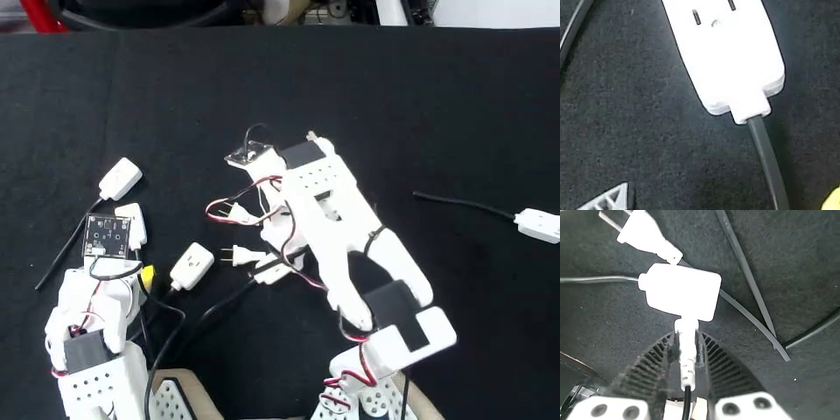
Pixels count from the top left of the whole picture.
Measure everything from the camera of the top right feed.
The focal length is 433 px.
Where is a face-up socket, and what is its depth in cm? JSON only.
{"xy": [722, 31], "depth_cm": 14.3}
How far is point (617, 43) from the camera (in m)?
0.173
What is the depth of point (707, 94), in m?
0.139
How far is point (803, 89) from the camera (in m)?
0.150
